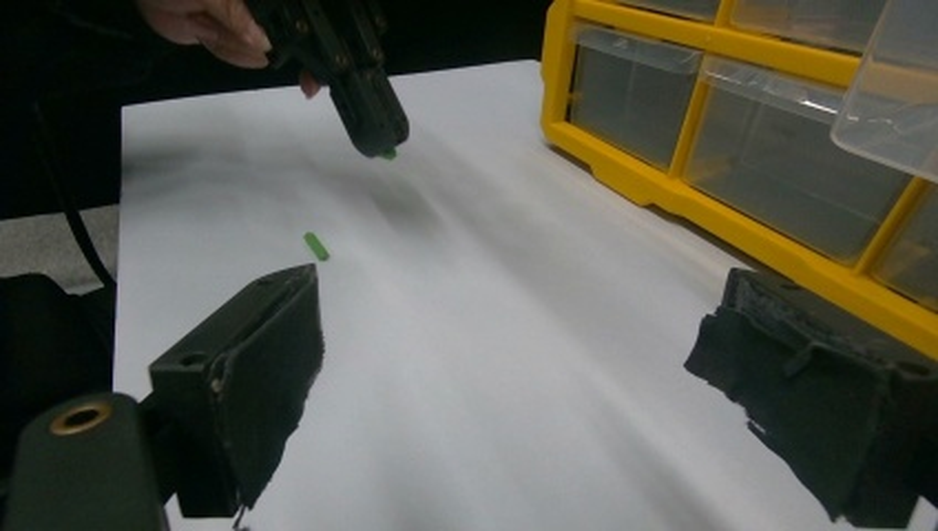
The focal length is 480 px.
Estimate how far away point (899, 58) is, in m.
0.128
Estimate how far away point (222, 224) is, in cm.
31.4
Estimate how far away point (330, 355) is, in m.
0.225
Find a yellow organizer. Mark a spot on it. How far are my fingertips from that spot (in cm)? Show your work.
Where the fingertips would meet: at (506, 292), depth: about 11.2 cm
Yellow organizer: at (691, 102), depth: about 29.5 cm
Ahead = object depth - fingertip depth = 29.5 - 11.2 = 18.3 cm
Right of the fingertips: about 12.9 cm
Down from the fingertips: about -10.6 cm
Straight-line distance = sqrt(ahead^2 + right^2 + down^2) = sqrt(18.3^2 + 12.9^2 + (-10.6)^2) = 24.8 cm
